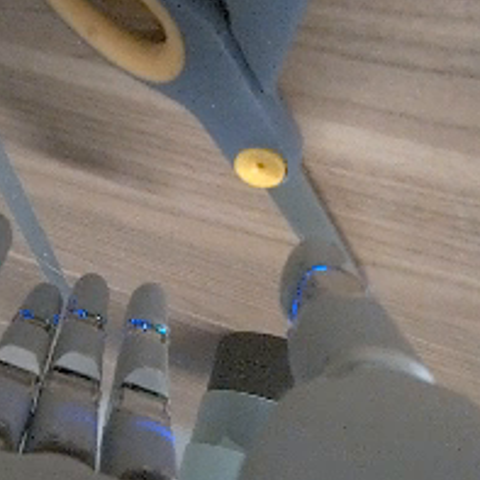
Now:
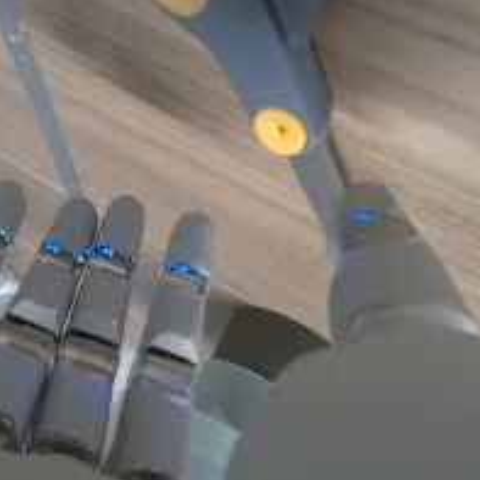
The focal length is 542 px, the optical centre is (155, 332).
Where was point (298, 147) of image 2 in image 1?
[278, 178]
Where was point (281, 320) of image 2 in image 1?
[266, 338]
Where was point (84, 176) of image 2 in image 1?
[56, 243]
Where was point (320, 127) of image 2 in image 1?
[295, 158]
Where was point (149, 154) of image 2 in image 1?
[124, 210]
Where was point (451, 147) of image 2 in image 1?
[415, 153]
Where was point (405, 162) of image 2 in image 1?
[374, 173]
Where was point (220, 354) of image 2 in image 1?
[216, 385]
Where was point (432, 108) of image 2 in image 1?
[394, 123]
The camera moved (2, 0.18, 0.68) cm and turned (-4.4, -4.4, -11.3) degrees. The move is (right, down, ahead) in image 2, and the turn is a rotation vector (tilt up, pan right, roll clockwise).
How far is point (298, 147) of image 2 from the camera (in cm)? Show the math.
Match in image 1: (278, 178)
Lens distortion: small, but non-square pixels can throw off triangulation
Depth by eye ≈ 16.0 cm
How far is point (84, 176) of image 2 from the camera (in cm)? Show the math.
Match in image 1: (56, 243)
Lens distortion: small, but non-square pixels can throw off triangulation
Depth by eye ≈ 32.2 cm
